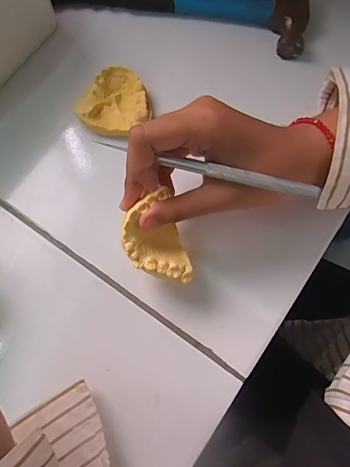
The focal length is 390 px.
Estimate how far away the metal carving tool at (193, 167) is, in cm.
23.6
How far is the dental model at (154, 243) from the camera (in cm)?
26.7
